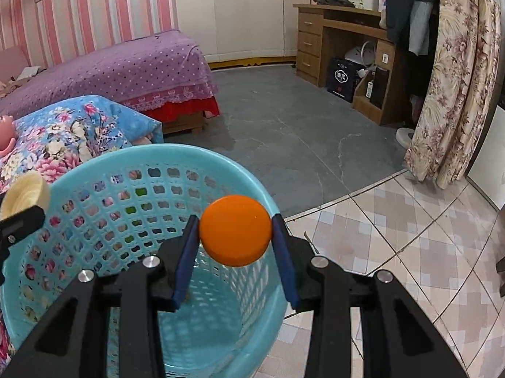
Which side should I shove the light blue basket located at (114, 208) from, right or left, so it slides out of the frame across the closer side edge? right
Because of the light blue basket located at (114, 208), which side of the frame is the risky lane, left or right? left
